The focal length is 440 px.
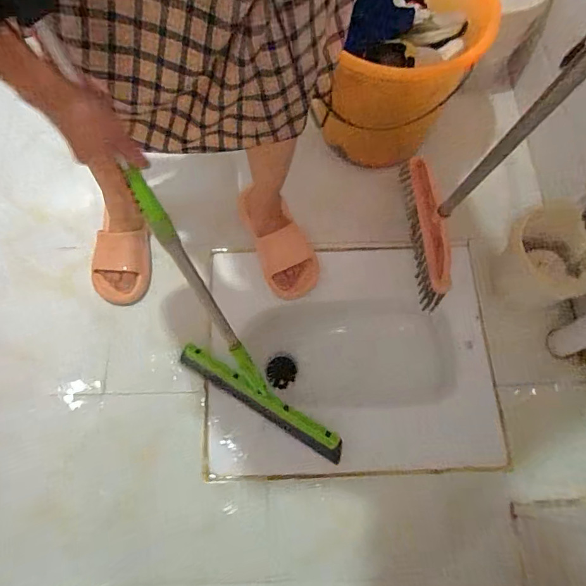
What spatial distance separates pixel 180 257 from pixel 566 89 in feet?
1.447

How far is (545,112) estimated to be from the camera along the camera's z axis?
42.2 centimetres

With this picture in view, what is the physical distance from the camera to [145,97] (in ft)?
1.882

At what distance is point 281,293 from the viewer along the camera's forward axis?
84.0cm

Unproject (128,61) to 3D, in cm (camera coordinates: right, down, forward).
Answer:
(-20.1, -28.3, 53.4)

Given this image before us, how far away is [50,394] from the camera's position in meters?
0.816

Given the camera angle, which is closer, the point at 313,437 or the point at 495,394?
the point at 313,437

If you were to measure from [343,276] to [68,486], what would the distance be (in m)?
0.643

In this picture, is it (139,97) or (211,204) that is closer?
(139,97)

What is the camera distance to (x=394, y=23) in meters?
0.798

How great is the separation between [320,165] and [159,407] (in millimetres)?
571

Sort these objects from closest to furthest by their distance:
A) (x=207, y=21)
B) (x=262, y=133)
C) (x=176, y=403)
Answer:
(x=207, y=21), (x=262, y=133), (x=176, y=403)

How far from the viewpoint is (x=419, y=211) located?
0.785 metres

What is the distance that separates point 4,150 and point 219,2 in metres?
0.761

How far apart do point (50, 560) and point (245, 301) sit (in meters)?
0.545

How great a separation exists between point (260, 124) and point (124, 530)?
2.246 ft

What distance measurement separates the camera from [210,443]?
763 millimetres

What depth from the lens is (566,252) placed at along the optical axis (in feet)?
2.681

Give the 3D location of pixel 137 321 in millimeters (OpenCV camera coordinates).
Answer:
(-308, 57, 865)

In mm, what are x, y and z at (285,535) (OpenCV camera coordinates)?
(-13, 403, 726)

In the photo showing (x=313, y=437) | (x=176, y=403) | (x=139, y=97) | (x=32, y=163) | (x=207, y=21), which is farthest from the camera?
(x=32, y=163)

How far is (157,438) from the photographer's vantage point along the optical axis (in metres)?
0.780

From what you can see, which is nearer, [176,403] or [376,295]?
[176,403]
